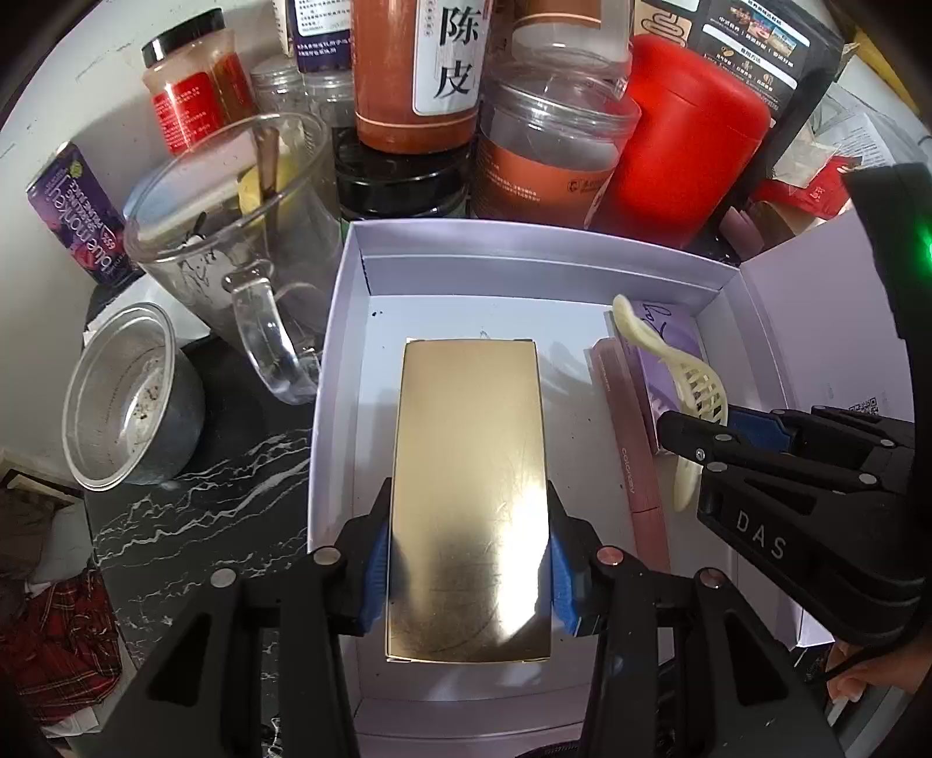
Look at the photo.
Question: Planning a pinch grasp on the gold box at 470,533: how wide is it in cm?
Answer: About 4.3 cm

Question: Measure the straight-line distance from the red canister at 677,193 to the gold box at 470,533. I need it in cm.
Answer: About 21.9 cm

